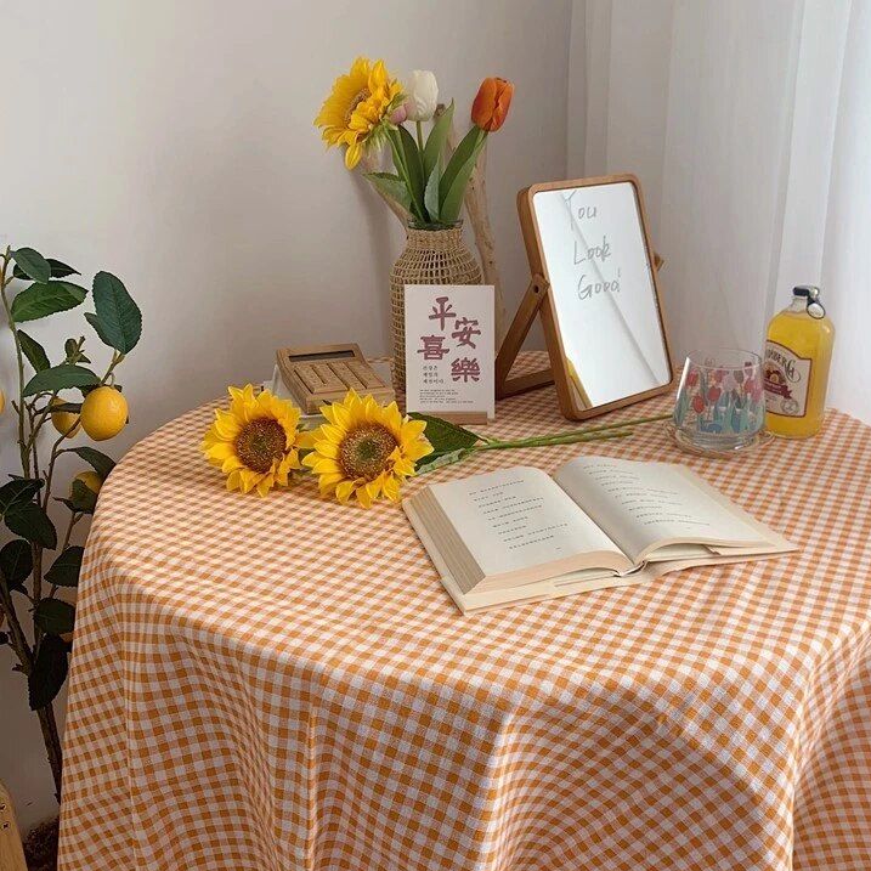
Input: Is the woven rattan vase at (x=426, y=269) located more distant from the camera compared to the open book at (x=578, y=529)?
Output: yep
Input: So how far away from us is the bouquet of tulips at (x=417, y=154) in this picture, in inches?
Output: 58.7
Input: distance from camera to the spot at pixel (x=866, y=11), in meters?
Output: 1.445
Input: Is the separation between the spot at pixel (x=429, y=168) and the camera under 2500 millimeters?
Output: yep
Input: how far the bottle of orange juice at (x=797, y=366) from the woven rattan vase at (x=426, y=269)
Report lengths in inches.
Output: 13.6
